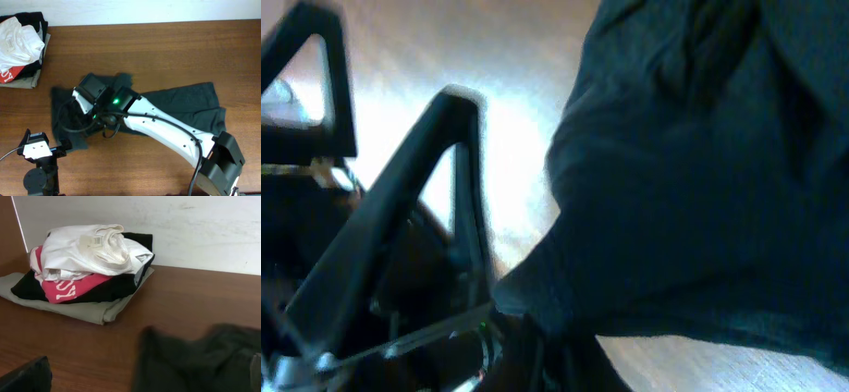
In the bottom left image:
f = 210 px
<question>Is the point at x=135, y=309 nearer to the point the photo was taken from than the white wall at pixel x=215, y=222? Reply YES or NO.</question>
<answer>YES</answer>
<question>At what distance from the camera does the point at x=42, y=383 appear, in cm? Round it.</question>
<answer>9 centimeters</answer>
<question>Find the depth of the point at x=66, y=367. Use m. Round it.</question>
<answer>0.31 meters</answer>
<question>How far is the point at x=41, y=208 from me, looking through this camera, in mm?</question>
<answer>662 millimeters</answer>
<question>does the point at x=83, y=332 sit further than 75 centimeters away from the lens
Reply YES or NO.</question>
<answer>NO</answer>
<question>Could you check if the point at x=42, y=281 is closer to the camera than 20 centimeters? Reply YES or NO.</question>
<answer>NO</answer>
